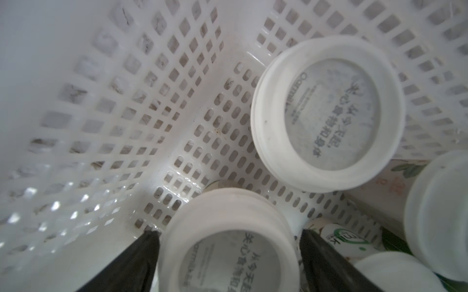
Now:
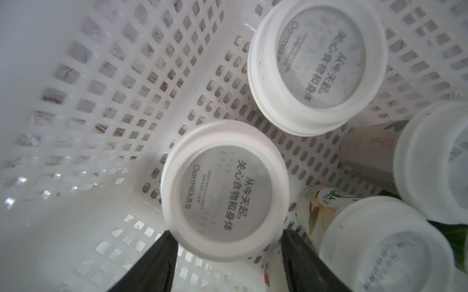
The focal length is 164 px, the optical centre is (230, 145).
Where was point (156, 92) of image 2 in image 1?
[150, 131]
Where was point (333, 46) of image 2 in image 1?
[344, 98]
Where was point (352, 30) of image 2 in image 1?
[366, 83]
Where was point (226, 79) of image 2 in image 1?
[225, 108]
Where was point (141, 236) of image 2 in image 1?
hidden
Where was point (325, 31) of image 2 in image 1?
[337, 82]
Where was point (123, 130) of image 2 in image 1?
[113, 175]
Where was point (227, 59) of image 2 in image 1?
[227, 87]
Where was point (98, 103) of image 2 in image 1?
[82, 160]
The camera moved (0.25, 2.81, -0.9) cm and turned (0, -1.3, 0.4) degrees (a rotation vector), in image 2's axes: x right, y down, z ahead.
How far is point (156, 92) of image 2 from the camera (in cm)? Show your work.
Match in image 1: (150, 131)
Lens distortion: small
With the camera's turn undone = (150, 131) rotated by (0, 1.3, -0.4) degrees = (154, 132)
Shift in y = 132 - 92 = 40 px
Pixels from centre = 132 - 145 = -13 px
Depth = (focal length · move down - pixels from centre · move ahead) / shift = (164 · 2.81 - (-13) · (-0.9)) / 40 = (460.84 - 11.7) / 40 = 449.14 / 40 = 11.2 cm
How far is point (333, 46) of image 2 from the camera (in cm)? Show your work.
Match in image 1: (344, 98)
Lens distortion: small, but non-square pixels can throw off triangulation
Depth ≈ 8.9 cm
